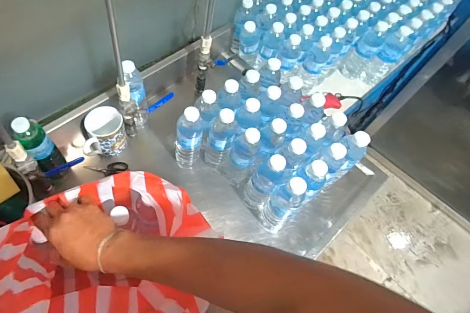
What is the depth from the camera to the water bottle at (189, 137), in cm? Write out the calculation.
Opposite edges: (191, 106), (186, 168)
Actual size across the line of sight ≈ 14.9 cm
Apparent size = √((191 - 186)² + (168 - 106)²) = 62 px
Focal length ≈ 310 px
Depth = focal length × actual size / apparent size = 310 × 14.9 / 62 = 74.5 cm
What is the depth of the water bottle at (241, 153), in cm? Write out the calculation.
Opposite edges: (255, 128), (230, 184)
Actual size across the line of sight ≈ 14.1 cm
Apparent size = √((255 - 230)² + (184 - 128)²) = 61 px
Depth = focal length × actual size / apparent size = 310 × 14.1 / 61 = 71.7 cm
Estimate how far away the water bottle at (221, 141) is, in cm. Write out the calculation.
Opposite edges: (232, 110), (207, 164)
Actual size across the line of sight ≈ 13.9 cm
Apparent size = √((232 - 207)² + (164 - 110)²) = 60 px
Depth = focal length × actual size / apparent size = 310 × 13.9 / 60 = 71.8 cm
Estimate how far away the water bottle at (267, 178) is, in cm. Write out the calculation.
Opposite edges: (284, 156), (245, 203)
Actual size across the line of sight ≈ 13.5 cm
Apparent size = √((284 - 245)² + (203 - 156)²) = 61 px
Depth = focal length × actual size / apparent size = 310 × 13.5 / 61 = 68.6 cm
